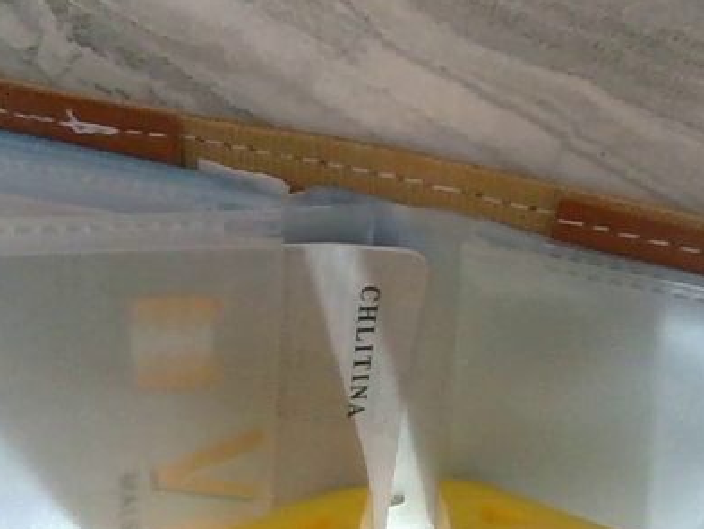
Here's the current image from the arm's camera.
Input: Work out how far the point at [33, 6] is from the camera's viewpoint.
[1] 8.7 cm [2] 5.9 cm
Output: 1
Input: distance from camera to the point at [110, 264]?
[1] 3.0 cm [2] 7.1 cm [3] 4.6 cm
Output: 2
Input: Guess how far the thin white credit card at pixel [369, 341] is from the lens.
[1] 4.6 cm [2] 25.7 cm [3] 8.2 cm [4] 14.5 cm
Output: 3
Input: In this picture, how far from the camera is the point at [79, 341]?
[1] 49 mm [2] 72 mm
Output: 2
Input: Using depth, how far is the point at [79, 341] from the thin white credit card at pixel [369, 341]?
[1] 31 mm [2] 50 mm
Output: 1
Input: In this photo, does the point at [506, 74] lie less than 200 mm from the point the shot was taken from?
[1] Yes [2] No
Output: 1
